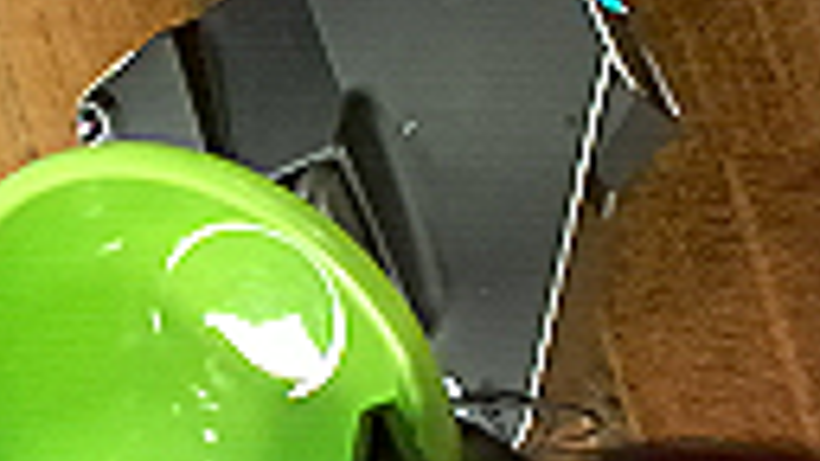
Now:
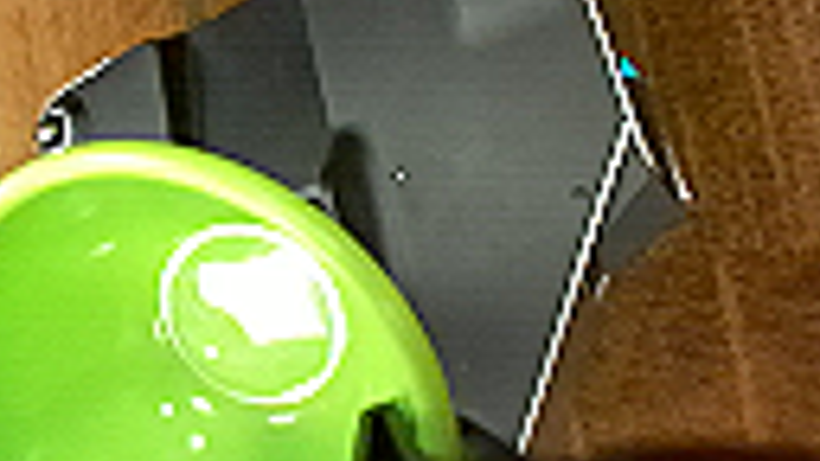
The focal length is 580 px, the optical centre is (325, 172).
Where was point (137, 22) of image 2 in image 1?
[150, 9]
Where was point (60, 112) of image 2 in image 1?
[93, 105]
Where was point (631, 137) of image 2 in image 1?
[612, 66]
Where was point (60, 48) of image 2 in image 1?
[82, 43]
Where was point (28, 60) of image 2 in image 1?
[54, 59]
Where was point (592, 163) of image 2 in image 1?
[580, 94]
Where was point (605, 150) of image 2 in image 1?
[588, 81]
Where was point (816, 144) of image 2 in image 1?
[815, 43]
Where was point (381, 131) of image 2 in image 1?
[386, 88]
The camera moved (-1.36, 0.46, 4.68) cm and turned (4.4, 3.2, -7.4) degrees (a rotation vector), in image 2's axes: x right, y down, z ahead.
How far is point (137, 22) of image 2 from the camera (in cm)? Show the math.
In image 1: (150, 9)
Lens distortion: small
Without the rotation = (150, 9) rotated by (-4.4, -3.2, 7.4) degrees = (138, 31)
Shift in y = 31 - 22 = 9 px, too small to triangulate
Depth: about 101.7 cm
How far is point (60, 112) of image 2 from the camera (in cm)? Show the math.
In image 1: (93, 105)
Lens distortion: small
Without the rotation = (93, 105) rotated by (-4.4, -3.2, 7.4) degrees = (65, 117)
Shift in x = 65 - 60 = 5 px, too small to triangulate
Depth: about 70.6 cm
